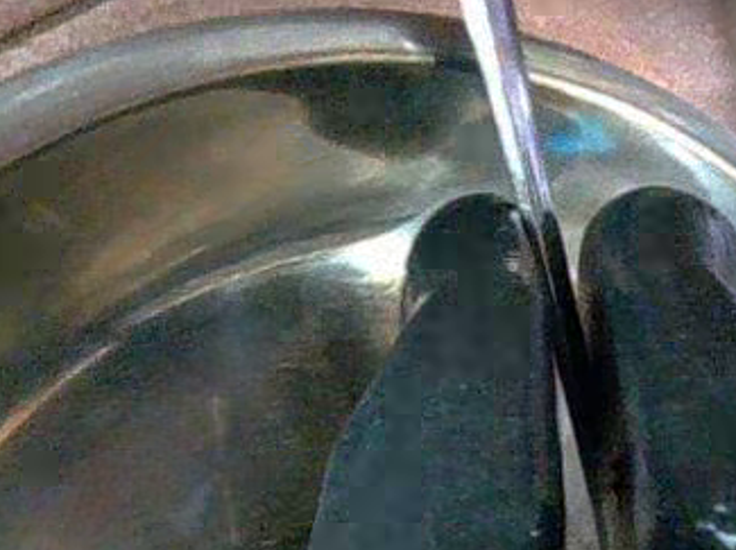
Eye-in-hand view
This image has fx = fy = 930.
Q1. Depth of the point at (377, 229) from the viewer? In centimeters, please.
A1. 12.5 cm

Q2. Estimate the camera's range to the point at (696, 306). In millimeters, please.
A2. 71 mm

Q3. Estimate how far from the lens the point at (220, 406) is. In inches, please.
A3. 4.5 in

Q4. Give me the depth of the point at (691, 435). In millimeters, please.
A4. 60 mm

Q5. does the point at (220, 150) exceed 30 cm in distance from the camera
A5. no

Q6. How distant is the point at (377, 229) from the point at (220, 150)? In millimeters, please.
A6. 25 mm

